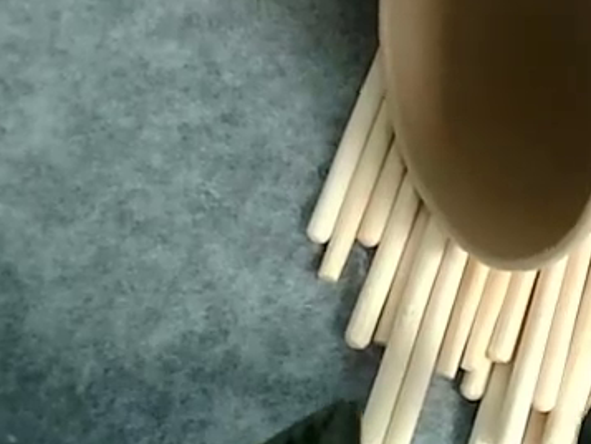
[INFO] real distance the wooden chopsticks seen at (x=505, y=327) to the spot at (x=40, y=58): 4.8 in
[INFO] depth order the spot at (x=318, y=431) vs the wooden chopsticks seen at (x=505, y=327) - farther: The wooden chopsticks seen at (x=505, y=327)
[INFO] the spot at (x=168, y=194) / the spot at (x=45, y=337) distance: 1.6 in
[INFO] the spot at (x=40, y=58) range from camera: 7.2 in
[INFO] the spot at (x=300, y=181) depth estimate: 7.1 in
